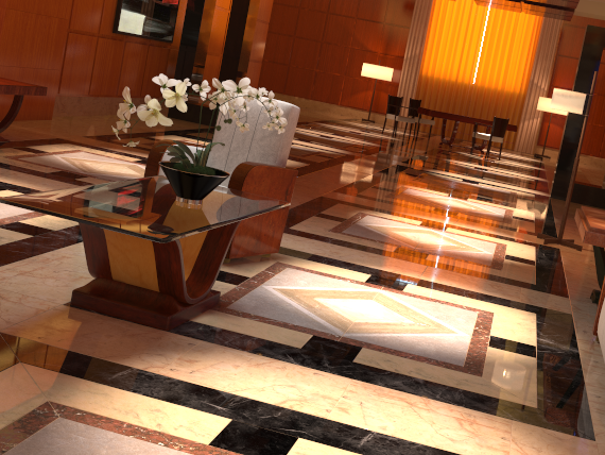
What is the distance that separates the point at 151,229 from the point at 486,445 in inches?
58.6

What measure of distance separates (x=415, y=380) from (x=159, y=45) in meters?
11.0

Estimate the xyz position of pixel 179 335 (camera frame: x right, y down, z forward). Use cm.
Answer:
(-52, 45, 405)

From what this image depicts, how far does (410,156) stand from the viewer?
15897 mm

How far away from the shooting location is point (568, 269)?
7549 mm

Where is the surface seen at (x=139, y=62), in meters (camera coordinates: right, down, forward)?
(-2.35, -2.38, 13.53)

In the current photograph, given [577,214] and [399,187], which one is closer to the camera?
[577,214]

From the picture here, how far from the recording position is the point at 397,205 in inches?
371

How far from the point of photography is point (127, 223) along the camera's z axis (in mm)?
3671

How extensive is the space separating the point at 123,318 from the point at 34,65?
7101 mm

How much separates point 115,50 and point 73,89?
1.13 metres

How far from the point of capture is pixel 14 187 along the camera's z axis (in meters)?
6.61

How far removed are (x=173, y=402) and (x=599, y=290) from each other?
12.8 feet

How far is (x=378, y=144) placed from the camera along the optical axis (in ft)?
57.3

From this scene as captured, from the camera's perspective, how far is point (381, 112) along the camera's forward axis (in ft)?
83.2

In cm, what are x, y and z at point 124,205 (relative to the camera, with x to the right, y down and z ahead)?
(-75, -9, 403)

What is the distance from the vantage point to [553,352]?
4900 mm

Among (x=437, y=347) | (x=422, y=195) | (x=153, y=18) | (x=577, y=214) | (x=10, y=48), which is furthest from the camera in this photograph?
(x=153, y=18)

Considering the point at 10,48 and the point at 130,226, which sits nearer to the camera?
the point at 130,226

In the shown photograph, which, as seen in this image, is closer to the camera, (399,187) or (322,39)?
(399,187)

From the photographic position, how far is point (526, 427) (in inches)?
146

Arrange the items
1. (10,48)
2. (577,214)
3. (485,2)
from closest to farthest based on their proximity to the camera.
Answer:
(577,214)
(10,48)
(485,2)

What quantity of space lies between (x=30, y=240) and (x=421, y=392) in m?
2.44
